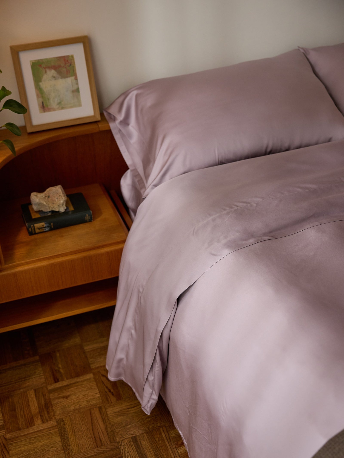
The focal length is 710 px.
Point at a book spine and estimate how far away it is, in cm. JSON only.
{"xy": [59, 222], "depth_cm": 233.8}
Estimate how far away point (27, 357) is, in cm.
241.2
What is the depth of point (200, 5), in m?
2.54
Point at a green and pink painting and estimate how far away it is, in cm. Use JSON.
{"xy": [56, 83], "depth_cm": 243.6}
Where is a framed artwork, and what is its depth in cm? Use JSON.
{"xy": [56, 82], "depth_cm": 243.5}
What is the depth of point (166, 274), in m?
2.00
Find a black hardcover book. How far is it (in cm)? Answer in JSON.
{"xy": [57, 218], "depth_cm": 233.0}
